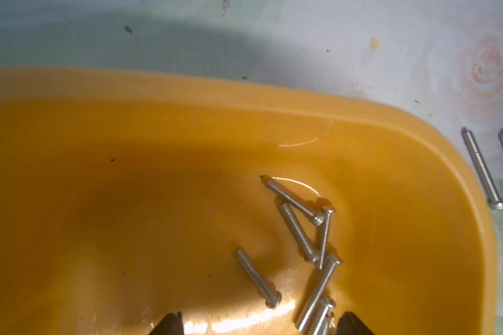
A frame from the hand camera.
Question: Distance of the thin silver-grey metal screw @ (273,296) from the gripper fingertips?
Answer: 2.4 cm.

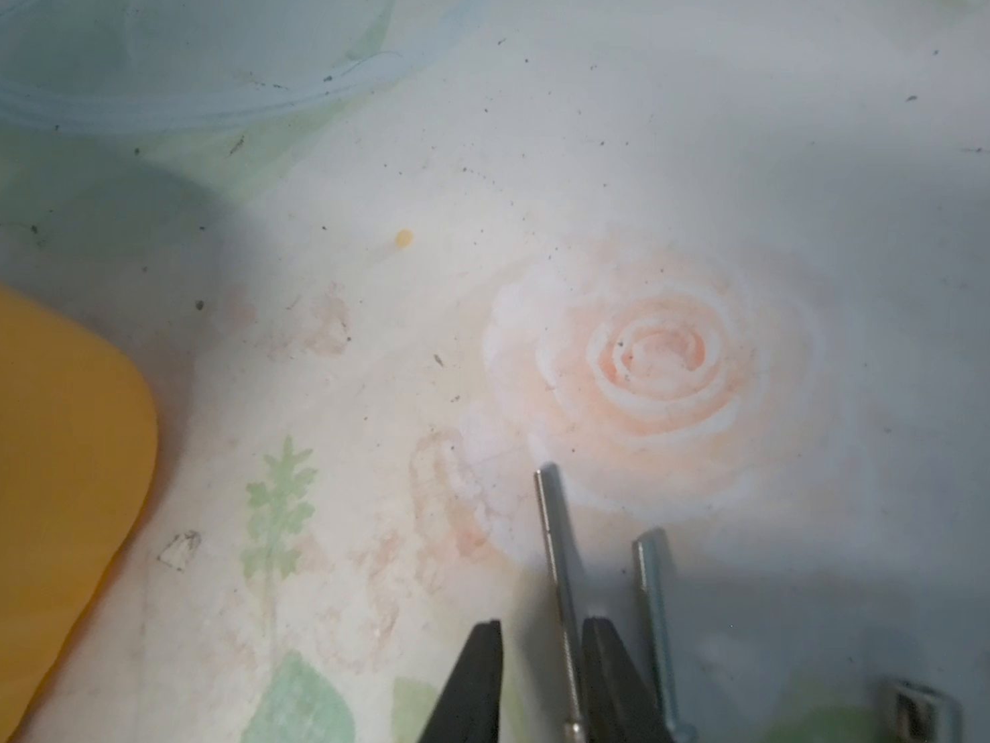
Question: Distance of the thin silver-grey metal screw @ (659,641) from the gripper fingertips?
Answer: 3.0 cm.

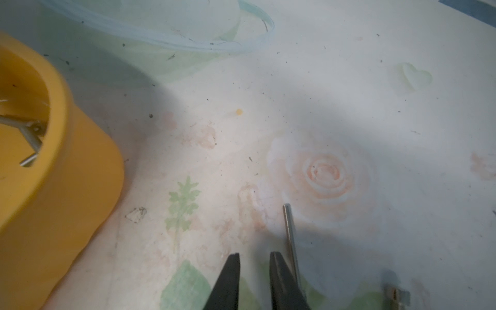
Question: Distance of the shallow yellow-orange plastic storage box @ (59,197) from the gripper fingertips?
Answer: 9.1 cm.

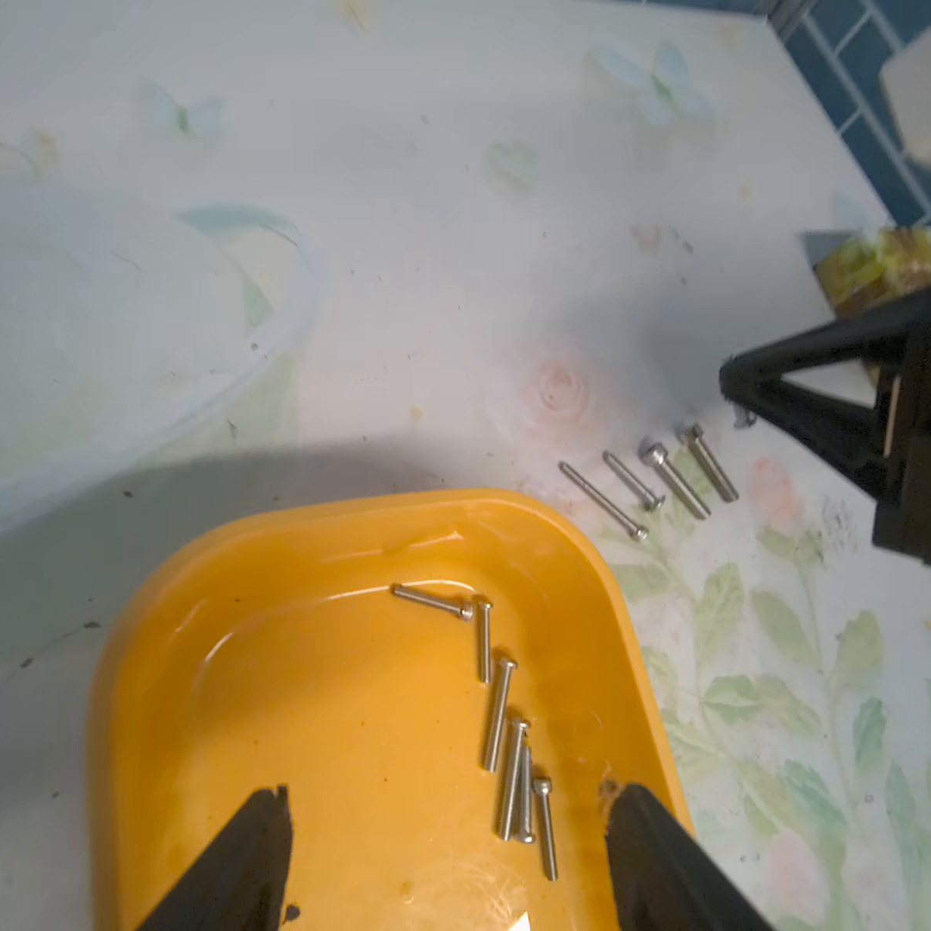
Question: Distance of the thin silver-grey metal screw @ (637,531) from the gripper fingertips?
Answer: 21.0 cm.

